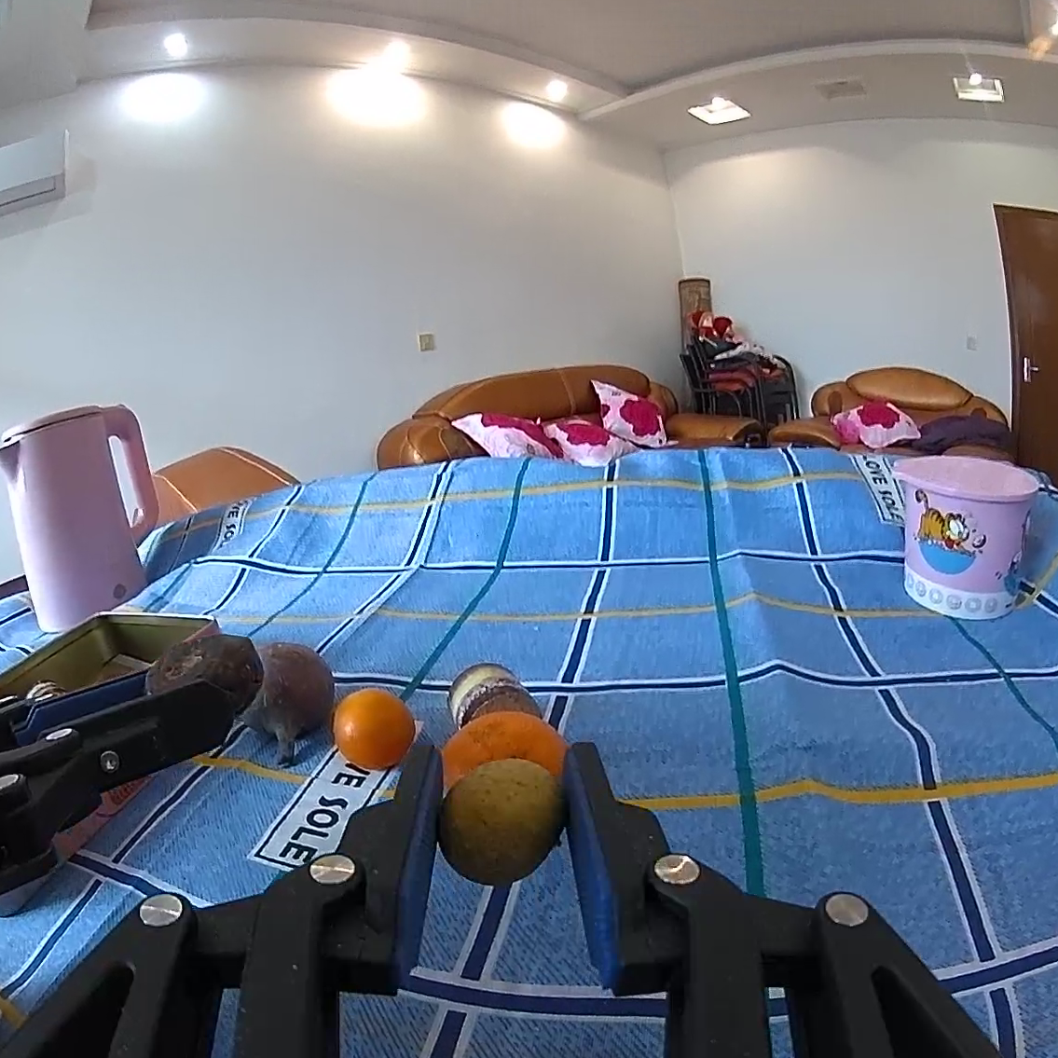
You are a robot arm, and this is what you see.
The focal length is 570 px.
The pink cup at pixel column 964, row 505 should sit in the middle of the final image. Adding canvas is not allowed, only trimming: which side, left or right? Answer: left
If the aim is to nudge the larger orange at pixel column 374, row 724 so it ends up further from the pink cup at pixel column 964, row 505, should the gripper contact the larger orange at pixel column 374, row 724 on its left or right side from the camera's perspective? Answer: right
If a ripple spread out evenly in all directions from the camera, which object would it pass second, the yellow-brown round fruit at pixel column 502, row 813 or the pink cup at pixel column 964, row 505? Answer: the pink cup
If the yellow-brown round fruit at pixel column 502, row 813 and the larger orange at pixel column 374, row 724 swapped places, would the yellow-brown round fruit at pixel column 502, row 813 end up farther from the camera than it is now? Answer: yes
